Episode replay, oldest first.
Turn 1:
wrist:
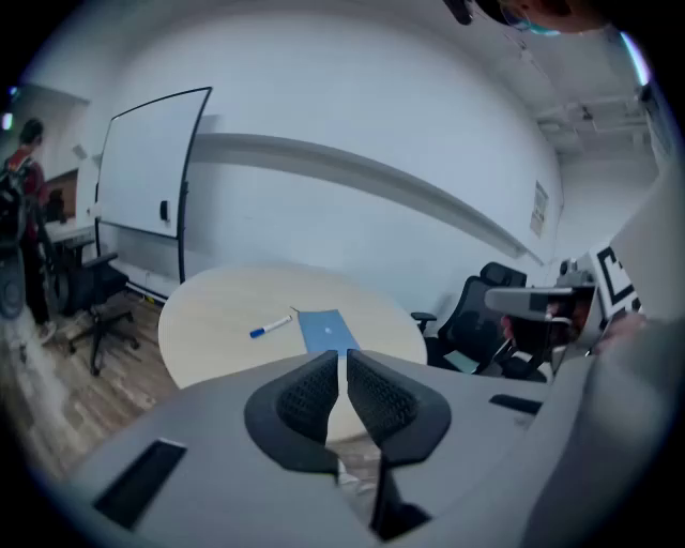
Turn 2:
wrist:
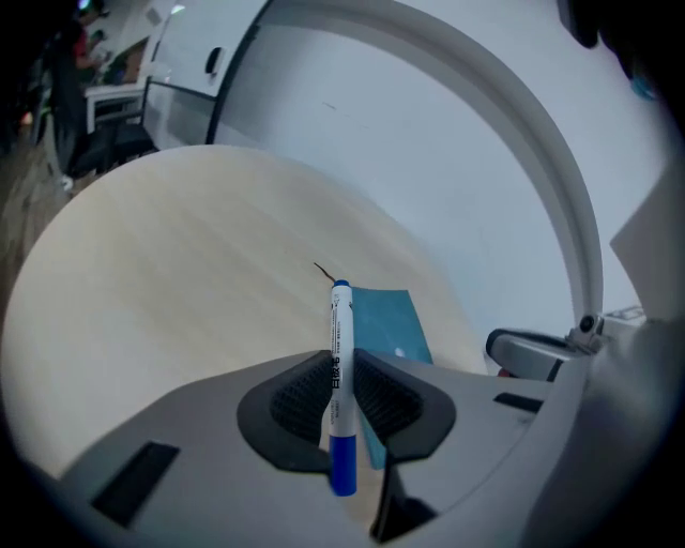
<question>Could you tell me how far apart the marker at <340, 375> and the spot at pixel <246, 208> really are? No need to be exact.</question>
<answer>Around 263 mm.</answer>
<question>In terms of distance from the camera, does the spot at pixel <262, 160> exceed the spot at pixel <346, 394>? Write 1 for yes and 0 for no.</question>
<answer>1</answer>
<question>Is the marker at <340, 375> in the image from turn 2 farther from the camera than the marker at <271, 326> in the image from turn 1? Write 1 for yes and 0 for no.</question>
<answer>0</answer>
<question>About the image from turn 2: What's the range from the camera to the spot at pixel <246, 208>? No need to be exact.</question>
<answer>Around 227 mm.</answer>
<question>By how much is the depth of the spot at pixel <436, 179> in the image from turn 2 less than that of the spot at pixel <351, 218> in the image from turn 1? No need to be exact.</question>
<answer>534 mm.</answer>
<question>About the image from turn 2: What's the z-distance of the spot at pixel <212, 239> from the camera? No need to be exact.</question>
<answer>Around 161 mm.</answer>
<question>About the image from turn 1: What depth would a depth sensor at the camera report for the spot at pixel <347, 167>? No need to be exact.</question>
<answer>Around 1014 mm.</answer>
